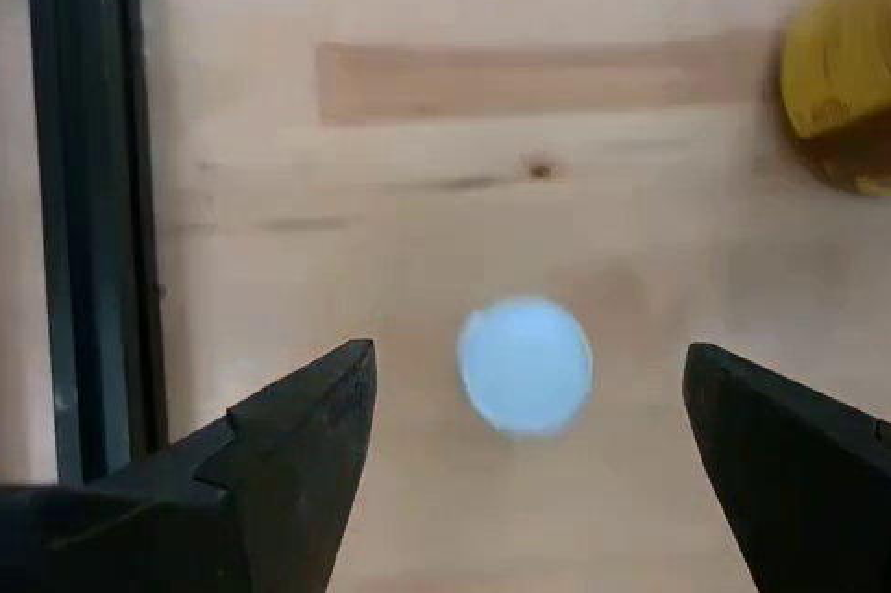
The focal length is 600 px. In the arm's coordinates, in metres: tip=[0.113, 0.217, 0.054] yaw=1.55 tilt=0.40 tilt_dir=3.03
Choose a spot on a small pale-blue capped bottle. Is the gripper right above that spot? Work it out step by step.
Small pale-blue capped bottle: pixel (524, 364)
Going straight down, the gripper lands at: (538, 366)
Error right in the picture ~ -0.003 m
Error up in the picture ~ 0.000 m
Picture right, in the arm's axes = (cos(yaw), sin(yaw)) = (cos(1.55), sin(1.55)) = (0.021, 1.000)
Picture up, in the arm's axes = (-sin(yaw), cos(yaw)) = (-1.000, 0.021)
Move = error right * picture right + error up * picture up = -0.003 * (0.021, 1.000) + 0.000 * (-1.000, 0.021) = (0.000, -0.003) m
New position = tip + move = (0.113, 0.217) + (0.000, -0.003) = (0.113, 0.214) m
Length of the move = sqrt(0.000**2 + (-0.003)**2) = 0.003 m
Lined up (within 0.02 m)? 0.003 < 0.02, so yes
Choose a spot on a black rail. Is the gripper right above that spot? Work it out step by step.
Black rail: pixel (87, 207)
Going straight down, the gripper lands at: (538, 366)
Error right in the picture ~ -0.113 m
Error up in the picture ~ 0.037 m
Picture right, in the arm's axes = (cos(yaw), sin(yaw)) = (cos(1.55), sin(1.55)) = (0.021, 1.000)
Picture up, in the arm's axes = (-sin(yaw), cos(yaw)) = (-1.000, 0.021)
Move = error right * picture right + error up * picture up = -0.113 * (0.021, 1.000) + 0.037 * (-1.000, 0.021) = (-0.039, -0.112) m
New position = tip + move = (0.113, 0.217) + (-0.039, -0.112) = (0.074, 0.105) m
Length of the move = sqrt((-0.039)**2 + (-0.112)**2) = 0.119 m
Lined up (within 0.02 m)? 0.119 >= 0.02, so no
